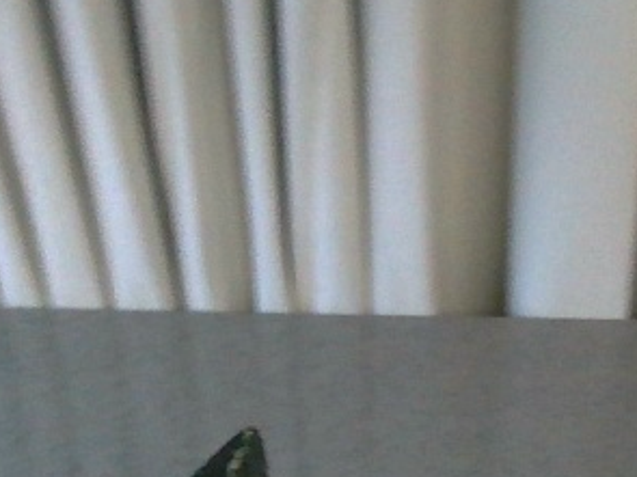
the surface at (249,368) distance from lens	62.4 centimetres
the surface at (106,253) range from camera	68.4 centimetres
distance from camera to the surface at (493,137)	62.8 centimetres
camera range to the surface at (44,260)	69.5 centimetres
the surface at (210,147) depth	62.8 centimetres
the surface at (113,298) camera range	70.7 centimetres
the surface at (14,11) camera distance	59.2 centimetres
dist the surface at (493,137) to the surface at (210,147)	20.4 centimetres
